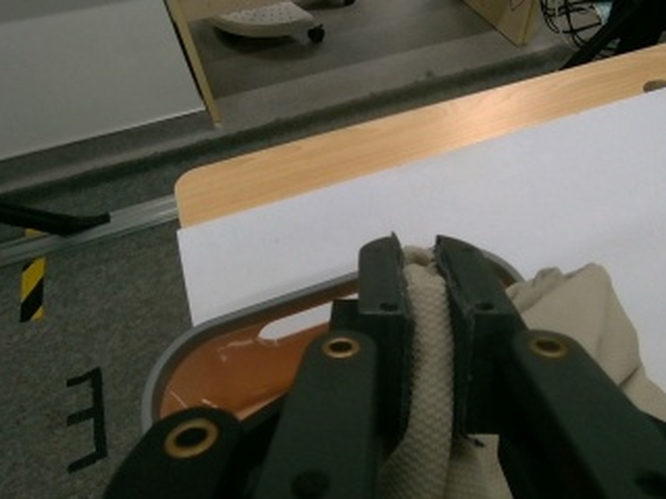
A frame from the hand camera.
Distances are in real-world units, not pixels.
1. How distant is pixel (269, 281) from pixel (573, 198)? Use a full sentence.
The direct distance between pixel (573, 198) and pixel (269, 281) works out to 10.5 inches.
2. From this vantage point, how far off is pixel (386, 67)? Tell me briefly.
The camera is separated from pixel (386, 67) by 62.7 inches.
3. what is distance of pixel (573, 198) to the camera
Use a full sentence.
From where the picture was taken, pixel (573, 198) is about 14.7 inches away.
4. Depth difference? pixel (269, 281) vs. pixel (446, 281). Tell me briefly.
Relative to pixel (446, 281), pixel (269, 281) is further back by 10.0 inches.
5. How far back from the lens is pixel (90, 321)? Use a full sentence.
From where the picture was taken, pixel (90, 321) is about 41.8 inches away.
